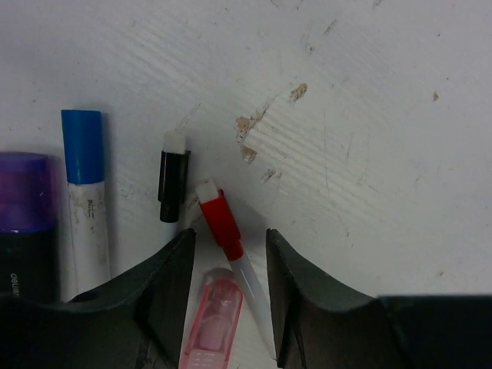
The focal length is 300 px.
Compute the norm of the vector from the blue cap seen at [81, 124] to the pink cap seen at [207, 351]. Around 12.6 cm, point to point.
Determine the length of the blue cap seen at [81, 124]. around 3.0 cm
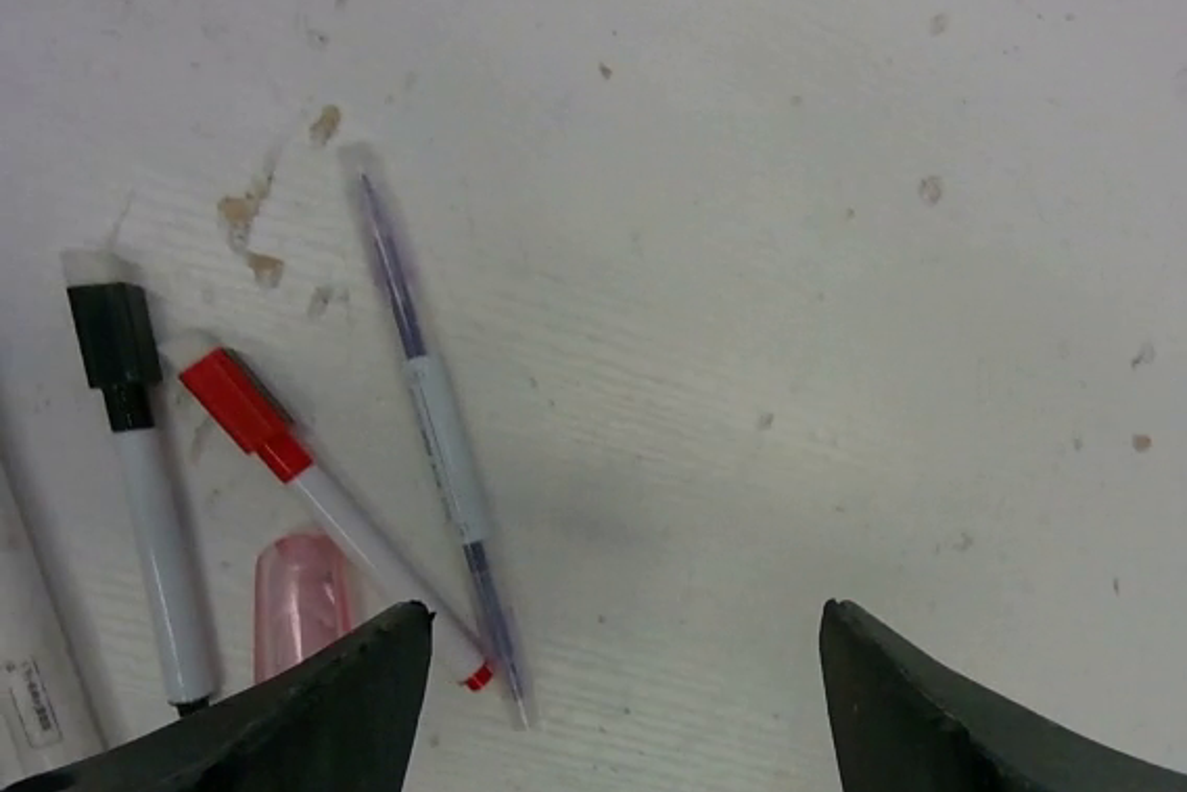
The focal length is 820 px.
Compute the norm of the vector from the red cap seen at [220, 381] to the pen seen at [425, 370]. Around 4.6 cm, point to point.
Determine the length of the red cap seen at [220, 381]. around 3.3 cm
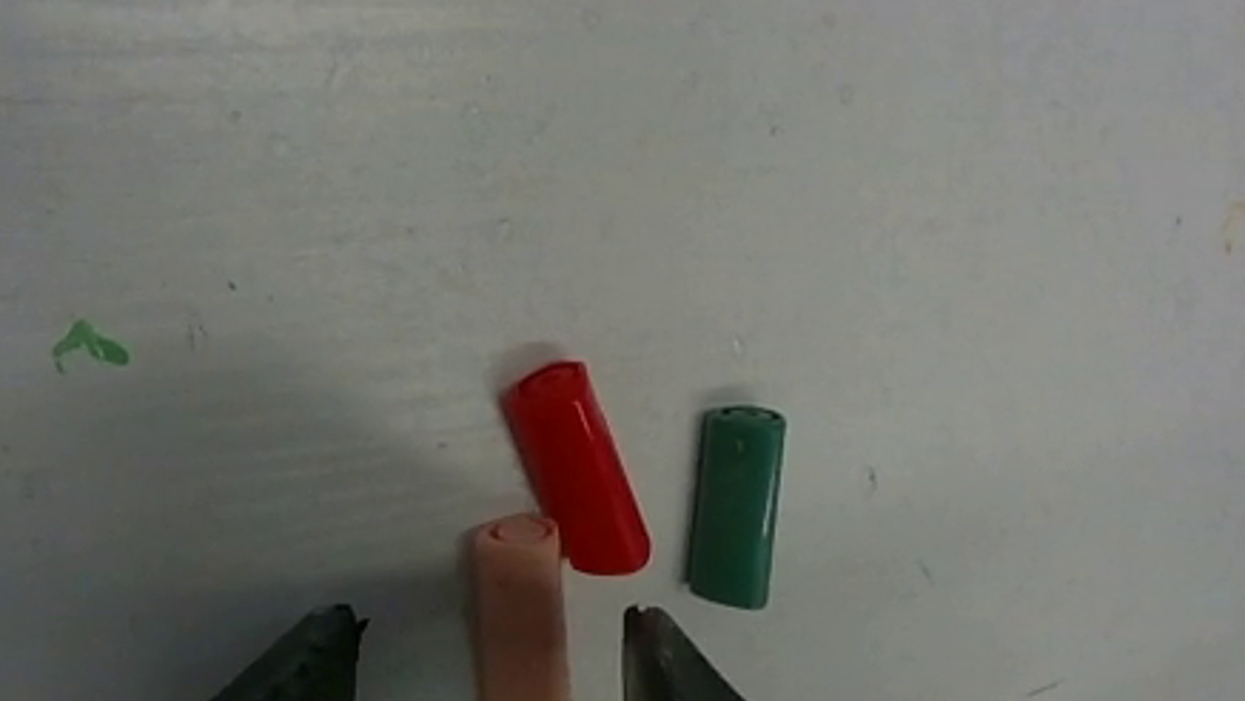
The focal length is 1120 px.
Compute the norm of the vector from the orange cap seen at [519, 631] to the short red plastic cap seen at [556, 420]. Around 3.1 cm, point to point.
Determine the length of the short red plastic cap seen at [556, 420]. around 3.2 cm
